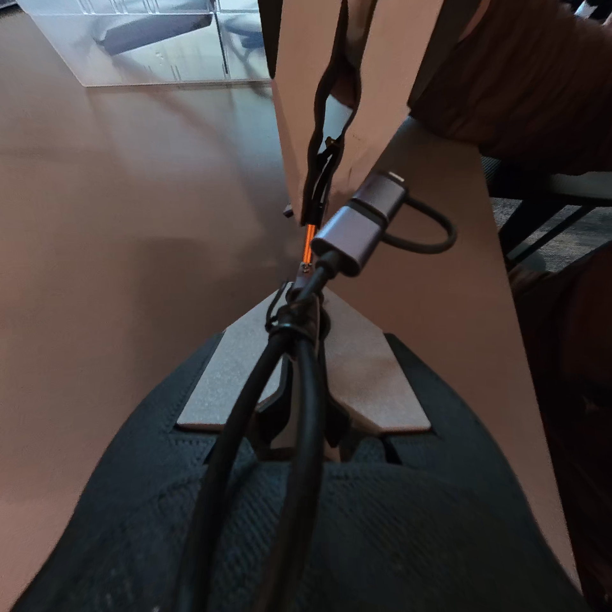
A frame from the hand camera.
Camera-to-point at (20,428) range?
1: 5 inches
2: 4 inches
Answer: 1: 5 inches
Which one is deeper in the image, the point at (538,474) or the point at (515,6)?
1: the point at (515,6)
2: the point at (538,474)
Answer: 1: the point at (515,6)
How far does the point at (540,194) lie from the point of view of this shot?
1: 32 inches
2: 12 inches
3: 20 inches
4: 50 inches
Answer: 2: 12 inches
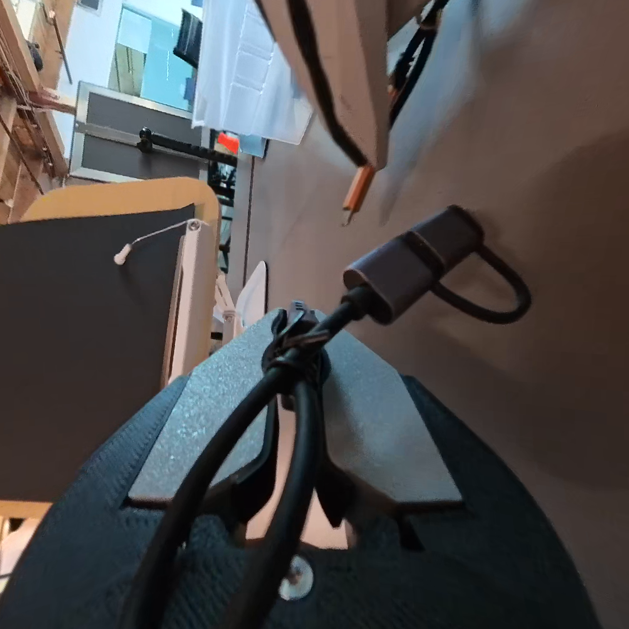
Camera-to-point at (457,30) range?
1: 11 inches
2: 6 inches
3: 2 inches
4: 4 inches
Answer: 2: 6 inches
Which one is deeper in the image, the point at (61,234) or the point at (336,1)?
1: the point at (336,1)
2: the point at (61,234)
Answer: 2: the point at (61,234)
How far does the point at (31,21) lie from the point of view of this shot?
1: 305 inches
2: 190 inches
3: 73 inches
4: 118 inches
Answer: 2: 190 inches
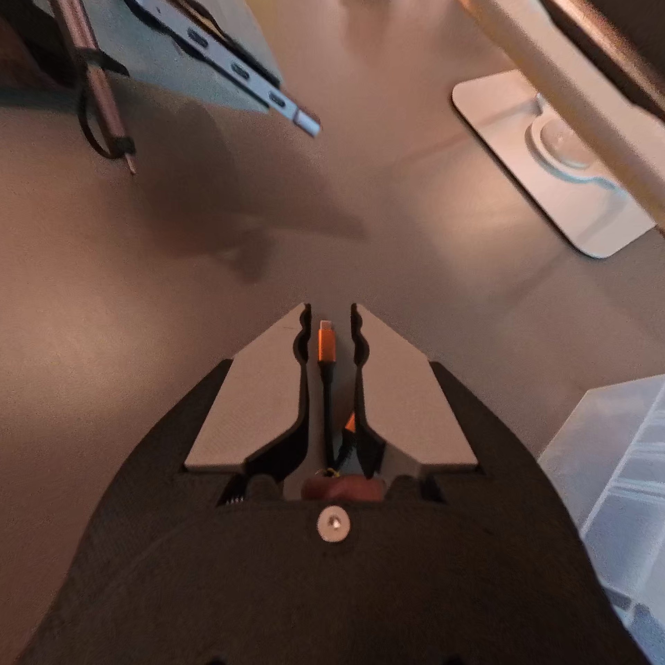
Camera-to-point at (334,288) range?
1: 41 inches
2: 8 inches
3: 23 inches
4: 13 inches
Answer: 2: 8 inches
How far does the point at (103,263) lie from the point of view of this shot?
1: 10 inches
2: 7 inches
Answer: 2: 7 inches
